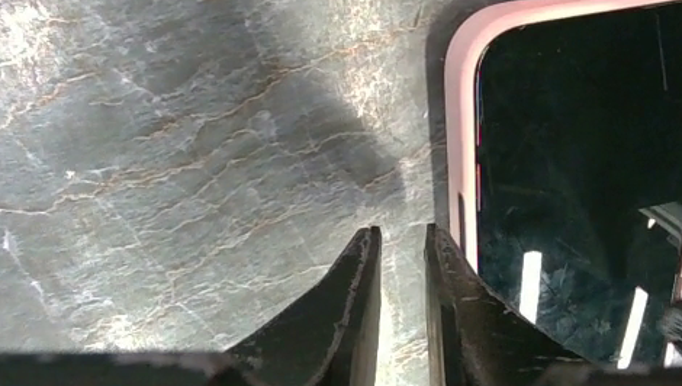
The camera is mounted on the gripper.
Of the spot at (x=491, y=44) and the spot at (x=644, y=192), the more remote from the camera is the spot at (x=644, y=192).
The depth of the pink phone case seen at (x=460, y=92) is 5.4 in.
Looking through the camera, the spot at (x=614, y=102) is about 5.9 in away.
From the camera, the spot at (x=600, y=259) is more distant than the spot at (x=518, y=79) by 1.4 in.
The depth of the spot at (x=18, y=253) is 5.7 in.
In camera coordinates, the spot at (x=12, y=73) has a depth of 5.0 in.
